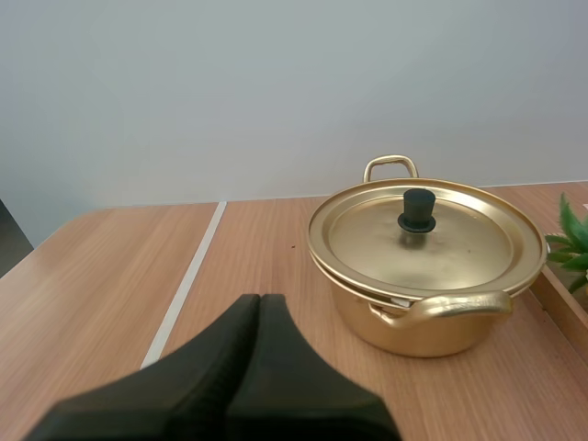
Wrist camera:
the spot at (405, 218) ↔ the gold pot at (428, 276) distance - 5.8 cm
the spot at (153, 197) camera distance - 51.3 cm
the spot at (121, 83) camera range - 42.2 cm
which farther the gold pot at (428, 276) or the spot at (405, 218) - the spot at (405, 218)
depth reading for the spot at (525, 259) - 23.5 cm
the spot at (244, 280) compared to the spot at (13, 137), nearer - the spot at (244, 280)
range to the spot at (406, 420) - 22.1 cm
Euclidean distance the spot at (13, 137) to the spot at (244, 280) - 38.3 cm
